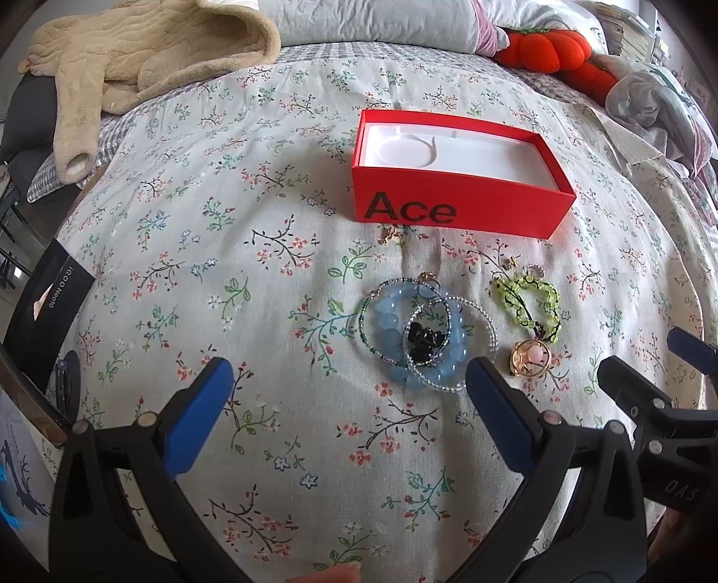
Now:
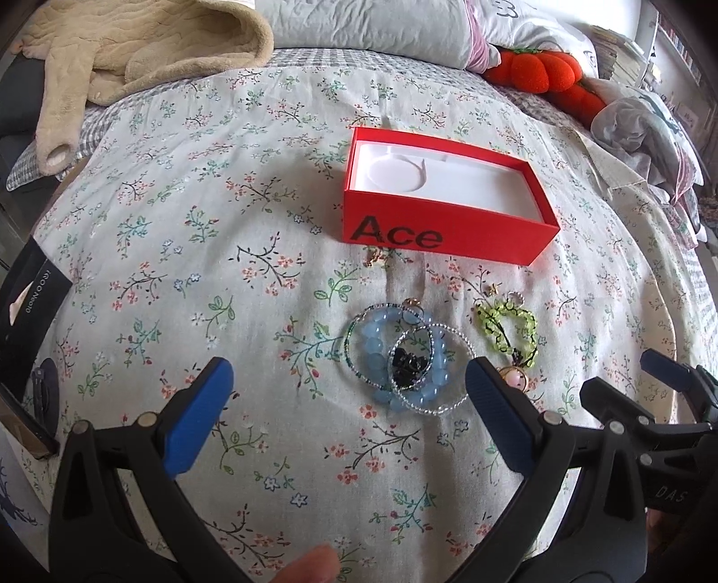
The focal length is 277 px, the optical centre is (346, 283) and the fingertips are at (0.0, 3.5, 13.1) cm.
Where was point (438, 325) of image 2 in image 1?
[455, 299]
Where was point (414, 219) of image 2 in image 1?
[426, 193]
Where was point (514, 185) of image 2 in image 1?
[527, 157]
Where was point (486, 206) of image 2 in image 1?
[498, 176]
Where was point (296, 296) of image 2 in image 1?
[311, 276]
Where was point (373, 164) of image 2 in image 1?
[383, 145]
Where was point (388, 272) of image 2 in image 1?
[403, 249]
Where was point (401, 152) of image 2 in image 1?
[411, 132]
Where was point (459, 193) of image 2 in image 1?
[471, 167]
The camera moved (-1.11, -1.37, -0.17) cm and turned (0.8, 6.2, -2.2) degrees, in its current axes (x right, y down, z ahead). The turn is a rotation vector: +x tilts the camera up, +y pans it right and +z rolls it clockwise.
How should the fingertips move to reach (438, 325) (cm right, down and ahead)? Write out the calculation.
In image 1: (455, 299)
Lens distortion: small
With the camera's turn undone = (455, 299) rotated by (-0.8, -6.2, 2.2) degrees = (421, 306)
Parallax in y = 306 - 325 = -19 px
Pixels from centre = 306 - 283 = 23 px
Depth = (focal length * move down - pixels from centre * move ahead) / parallax = (277 * (-1.37) - 23 * (-0.17)) / (-19) = (-379.49 - (-3.91)) / (-19) = -375.58 / (-19) = 19.8 cm
Right of the camera: about 6.9 cm
Down from the camera: about 3.2 cm
Offset = (right, down, depth) - fingertips = (6.9, 3.2, 19.8) - (0.0, 3.5, 13.1) = (6.9, -0.3, 6.7) cm
Is that point where the fingertips would close? no
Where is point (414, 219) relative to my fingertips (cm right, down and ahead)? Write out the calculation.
In image 1: (426, 193)
Lens distortion: too large to triangulate
Depth: about 19.1 cm
Right of the camera: about 4.9 cm
Down from the camera: about -4.6 cm
Offset = (right, down, depth) - fingertips = (4.9, -4.6, 19.1) - (0.0, 3.5, 13.1) = (4.9, -8.1, 6.0) cm
Is that point where the fingertips would close? no
